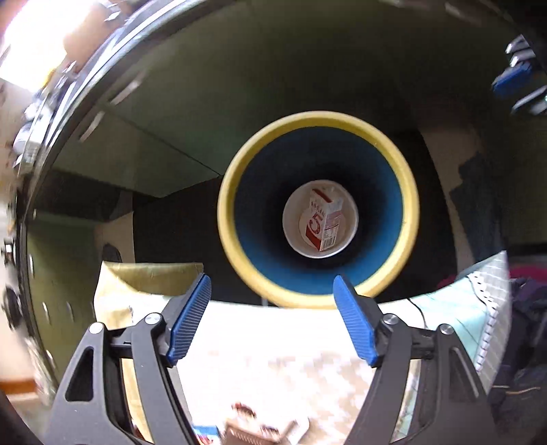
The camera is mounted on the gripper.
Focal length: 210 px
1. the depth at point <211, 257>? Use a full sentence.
The camera sees point <211, 257> at a depth of 0.974 m.
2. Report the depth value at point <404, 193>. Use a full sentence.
From the viewpoint of this photo, point <404, 193> is 0.198 m away.
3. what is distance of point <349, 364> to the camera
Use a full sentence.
In camera coordinates, point <349, 364> has a depth of 0.152 m.
